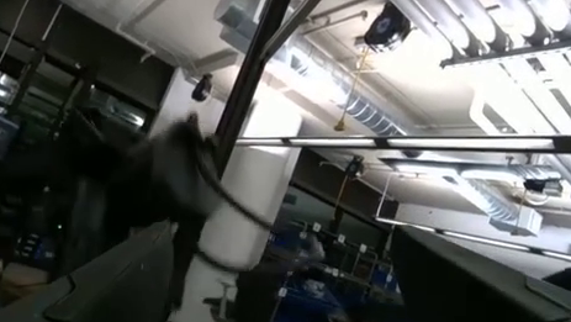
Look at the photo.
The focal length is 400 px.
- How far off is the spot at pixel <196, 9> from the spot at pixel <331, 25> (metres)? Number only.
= 1.376
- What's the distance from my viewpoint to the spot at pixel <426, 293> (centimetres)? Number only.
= 9.2
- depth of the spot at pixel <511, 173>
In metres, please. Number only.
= 3.359
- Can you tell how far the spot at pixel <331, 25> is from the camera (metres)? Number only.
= 3.020
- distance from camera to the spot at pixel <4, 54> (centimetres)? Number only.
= 398.8
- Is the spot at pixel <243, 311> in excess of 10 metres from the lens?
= No.
